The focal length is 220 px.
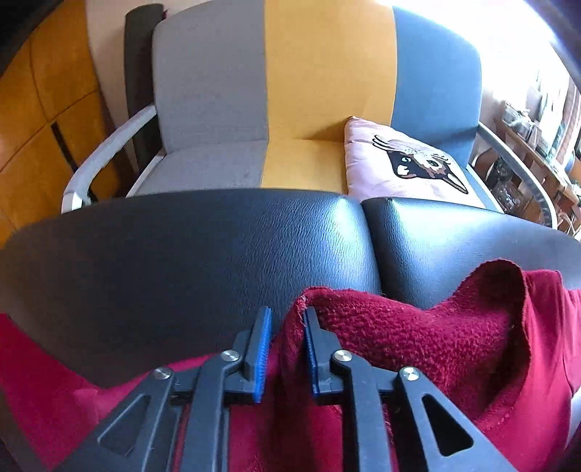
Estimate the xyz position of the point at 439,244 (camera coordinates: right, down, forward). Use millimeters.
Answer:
(138, -8, 168)

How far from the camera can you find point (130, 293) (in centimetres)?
14.8

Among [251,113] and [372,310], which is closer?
[372,310]

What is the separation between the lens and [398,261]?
0.161 metres

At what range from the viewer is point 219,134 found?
0.611m

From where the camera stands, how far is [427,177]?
1.394 ft

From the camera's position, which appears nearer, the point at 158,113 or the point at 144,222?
the point at 144,222

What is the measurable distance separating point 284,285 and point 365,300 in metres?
0.058

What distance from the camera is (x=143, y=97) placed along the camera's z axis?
0.530 m

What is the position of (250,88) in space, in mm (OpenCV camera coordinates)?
(-103, -472, 509)

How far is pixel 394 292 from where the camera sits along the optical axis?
15.0 cm

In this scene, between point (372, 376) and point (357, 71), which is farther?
point (357, 71)

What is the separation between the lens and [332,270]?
15.9cm

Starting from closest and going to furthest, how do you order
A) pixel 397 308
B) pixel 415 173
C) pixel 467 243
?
pixel 397 308
pixel 467 243
pixel 415 173

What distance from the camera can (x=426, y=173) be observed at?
0.435 m

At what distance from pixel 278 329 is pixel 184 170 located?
58.2 centimetres

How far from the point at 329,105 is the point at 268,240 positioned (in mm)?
572

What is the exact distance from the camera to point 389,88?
0.472 metres

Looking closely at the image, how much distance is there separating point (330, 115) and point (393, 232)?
549mm

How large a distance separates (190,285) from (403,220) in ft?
0.612

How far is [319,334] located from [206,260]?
10.8 centimetres

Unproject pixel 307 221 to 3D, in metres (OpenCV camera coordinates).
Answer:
(0.017, -0.027, 0.185)

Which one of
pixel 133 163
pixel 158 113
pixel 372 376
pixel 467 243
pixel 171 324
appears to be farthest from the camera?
pixel 133 163
